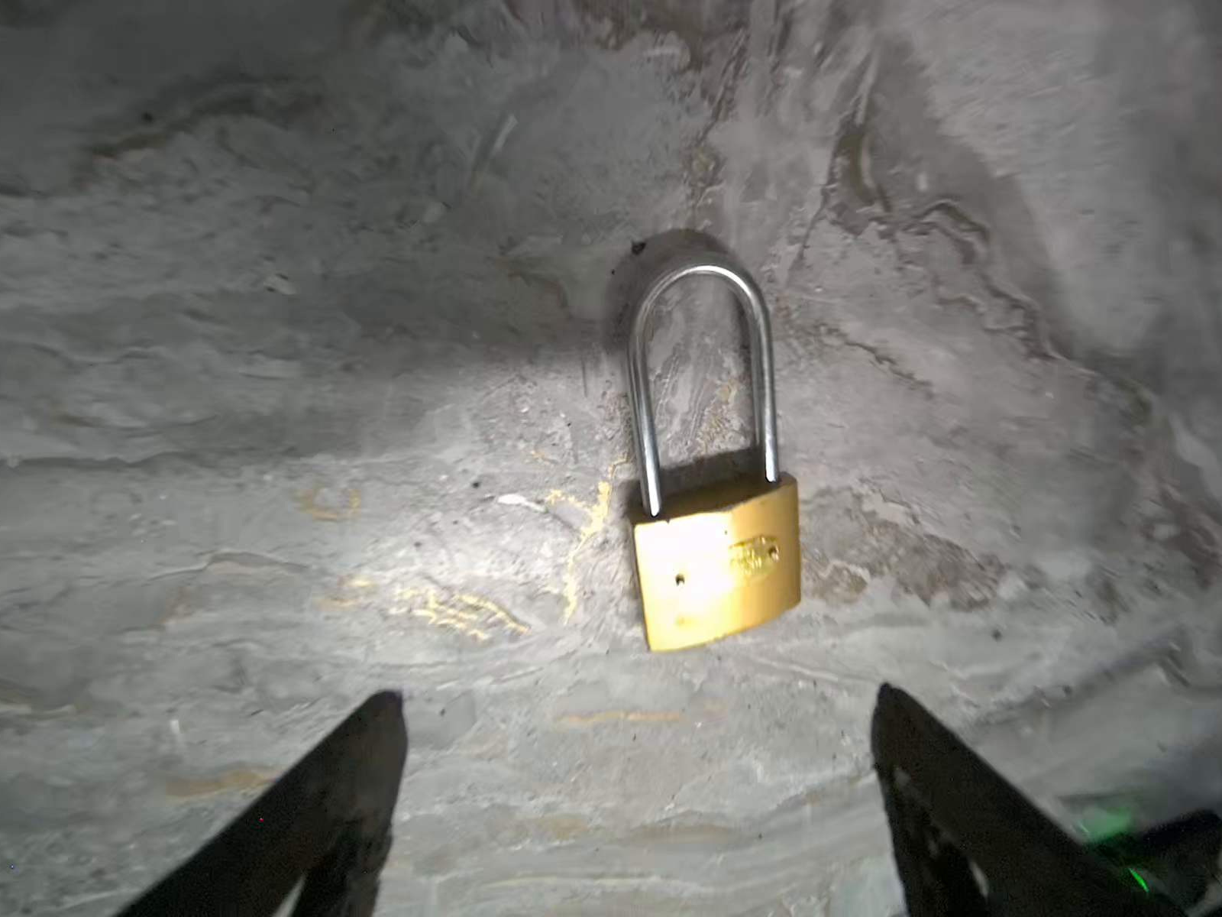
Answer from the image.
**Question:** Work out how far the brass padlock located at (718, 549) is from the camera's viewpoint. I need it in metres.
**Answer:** 0.161 m

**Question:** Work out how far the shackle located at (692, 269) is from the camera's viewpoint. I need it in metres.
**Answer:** 0.151 m

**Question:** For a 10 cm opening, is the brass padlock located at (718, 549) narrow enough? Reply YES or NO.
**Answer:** YES

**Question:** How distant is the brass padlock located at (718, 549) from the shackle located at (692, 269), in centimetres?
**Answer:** 8.0 cm

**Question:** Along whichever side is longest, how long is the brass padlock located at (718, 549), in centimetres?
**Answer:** 11.2 cm

